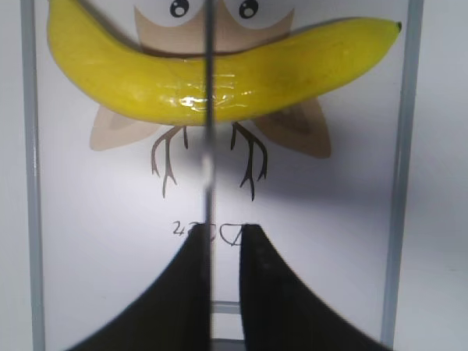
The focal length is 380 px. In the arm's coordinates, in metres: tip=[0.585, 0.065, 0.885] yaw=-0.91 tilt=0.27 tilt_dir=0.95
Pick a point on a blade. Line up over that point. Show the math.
Blade: at (209, 133)
Spot straight below the gripper: (238, 187)
Offset right in the image ~ -0.017 m
Offset up in the image ~ 0.031 m
Image right, in the arm's axes = (cos(yaw), sin(yaw)) = (cos(-0.91), sin(-0.91)) = (0.614, -0.790)
Image up, in the arm's axes = (-sin(yaw), cos(yaw)) = (0.790, 0.614)
Move = offset right * image right + offset up * image up = -0.017 * (0.614, -0.790) + 0.031 * (0.790, 0.614) = (0.014, 0.032) m
Goal = tip + move = (0.585, 0.065) + (0.014, 0.032) = (0.599, 0.097) m
Distance to move = sqrt(0.014**2 + 0.032**2) = 0.035 m
Lined up before the move (within 0.02 m)? 0.035 >= 0.02, so no
